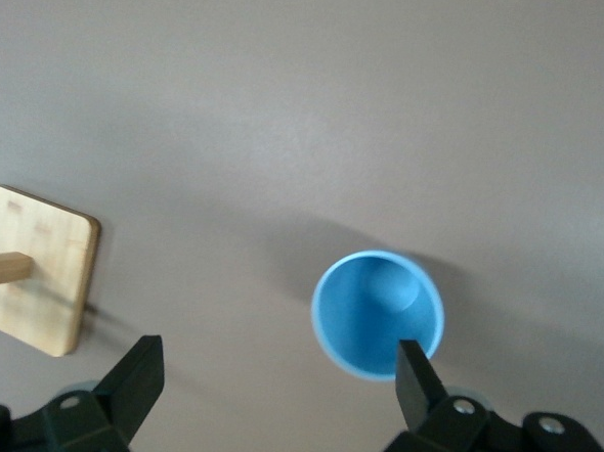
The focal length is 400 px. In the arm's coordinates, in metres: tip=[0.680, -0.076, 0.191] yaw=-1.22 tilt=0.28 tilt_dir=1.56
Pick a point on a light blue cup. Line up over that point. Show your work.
Light blue cup: pixel (376, 299)
Where the gripper would land: (333, 302)
Gap right in the image ~ 0.021 m
Gap up in the image ~ -0.014 m
Image right, in the arm's axes = (cos(yaw), sin(yaw)) = (cos(-1.22), sin(-1.22)) = (0.344, -0.939)
Image up, in the arm's axes = (-sin(yaw), cos(yaw)) = (0.939, 0.344)
Move = gap right * image right + gap up * image up = 0.021 * (0.344, -0.939) + (-0.014) * (0.939, 0.344) = (-0.006, -0.025) m
New position = tip + move = (0.680, -0.076) + (-0.006, -0.025) = (0.674, -0.101) m
Length of the move = sqrt((-0.006)**2 + (-0.025)**2) = 0.026 m
Lined up before moving (within 0.02 m)? 0.026 >= 0.02, so no
